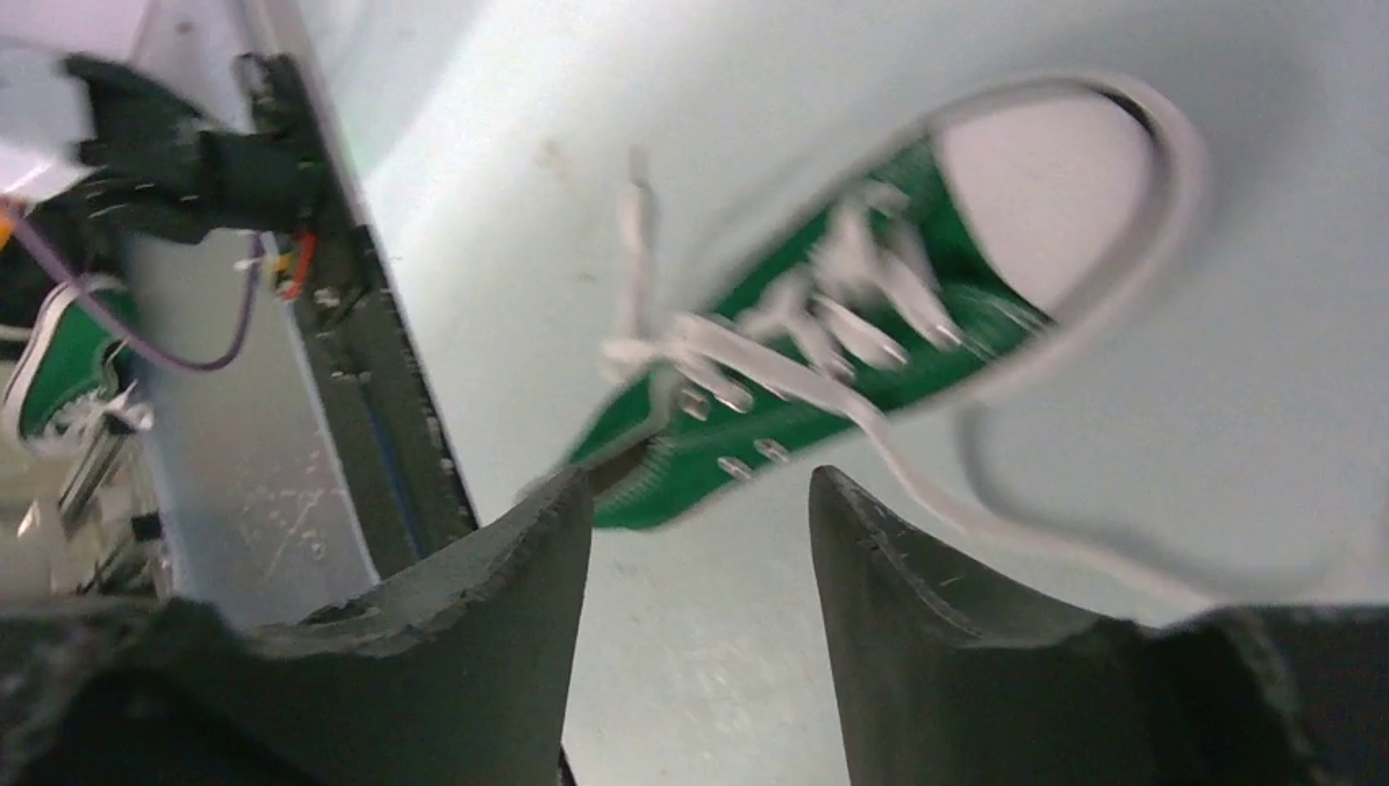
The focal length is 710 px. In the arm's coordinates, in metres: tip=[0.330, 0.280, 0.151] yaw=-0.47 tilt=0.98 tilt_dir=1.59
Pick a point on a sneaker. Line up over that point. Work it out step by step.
Sneaker: at (952, 269)
Where the gripper would land: (886, 429)
Offset right in the picture ≈ 0.024 m
Offset up in the picture ≈ 0.052 m
Picture right, in the arm's axes = (cos(yaw), sin(yaw)) = (cos(-0.47), sin(-0.47)) = (0.892, -0.453)
Picture up, in the arm's axes = (-sin(yaw), cos(yaw)) = (0.453, 0.892)
Move = offset right × picture right + offset up × picture up = 0.024 × (0.892, -0.453) + 0.052 × (0.453, 0.892) = (0.045, 0.036) m
New position = tip + move = (0.330, 0.280) + (0.045, 0.036) = (0.375, 0.316) m
Distance to move = √(0.045² + 0.036²) = 0.058 m
Already lined up (within 0.02 m)? 0.058 ≥ 0.02, so no
